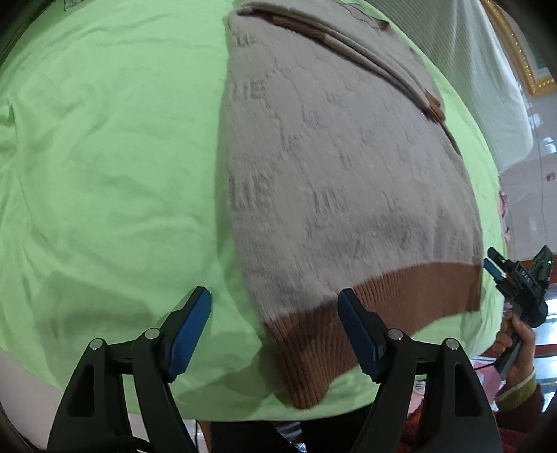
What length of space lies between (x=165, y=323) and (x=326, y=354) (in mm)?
106

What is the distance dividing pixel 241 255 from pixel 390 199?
14.2cm

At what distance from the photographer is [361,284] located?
0.153 meters

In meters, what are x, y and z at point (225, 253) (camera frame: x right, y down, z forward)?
(-0.031, 0.012, 0.124)

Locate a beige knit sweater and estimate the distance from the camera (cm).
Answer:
(341,167), 16.4 cm

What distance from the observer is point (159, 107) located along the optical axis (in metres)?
0.116

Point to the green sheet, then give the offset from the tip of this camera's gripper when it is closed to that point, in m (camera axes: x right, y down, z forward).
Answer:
(104, 174), offset (-0.108, -0.072, -0.031)

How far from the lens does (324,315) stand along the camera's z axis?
0.441 ft

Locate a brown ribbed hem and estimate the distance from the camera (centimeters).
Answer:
(325,338), 13.1 centimeters

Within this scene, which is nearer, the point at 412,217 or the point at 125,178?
the point at 125,178

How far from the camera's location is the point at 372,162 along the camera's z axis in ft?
0.591

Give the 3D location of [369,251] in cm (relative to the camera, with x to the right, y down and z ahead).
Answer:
(7.5, 1.5, 16.2)

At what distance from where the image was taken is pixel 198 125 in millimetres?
127

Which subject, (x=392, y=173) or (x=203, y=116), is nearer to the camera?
(x=203, y=116)

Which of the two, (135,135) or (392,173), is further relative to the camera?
(392,173)

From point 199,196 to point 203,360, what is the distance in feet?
0.331

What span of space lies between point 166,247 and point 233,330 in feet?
0.208

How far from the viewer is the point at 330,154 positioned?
0.162m

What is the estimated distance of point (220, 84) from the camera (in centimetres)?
13.8

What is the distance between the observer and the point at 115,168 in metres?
0.102
